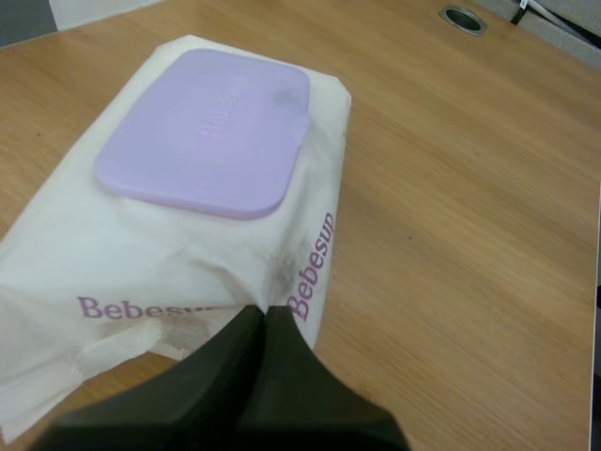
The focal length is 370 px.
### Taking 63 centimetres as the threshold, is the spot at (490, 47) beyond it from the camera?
Nope.

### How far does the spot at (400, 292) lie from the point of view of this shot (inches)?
9 inches.

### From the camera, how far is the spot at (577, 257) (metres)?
0.29 metres.

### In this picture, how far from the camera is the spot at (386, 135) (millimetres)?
314 millimetres.

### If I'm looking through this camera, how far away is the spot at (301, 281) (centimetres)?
14 centimetres.

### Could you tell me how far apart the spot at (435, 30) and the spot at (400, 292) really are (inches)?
16 inches.

